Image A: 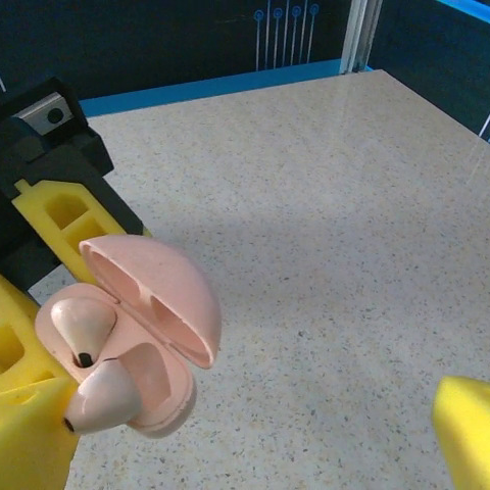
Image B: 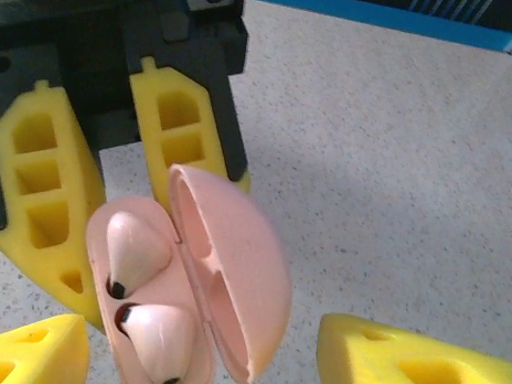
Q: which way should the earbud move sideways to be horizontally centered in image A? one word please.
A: right
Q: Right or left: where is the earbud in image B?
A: left
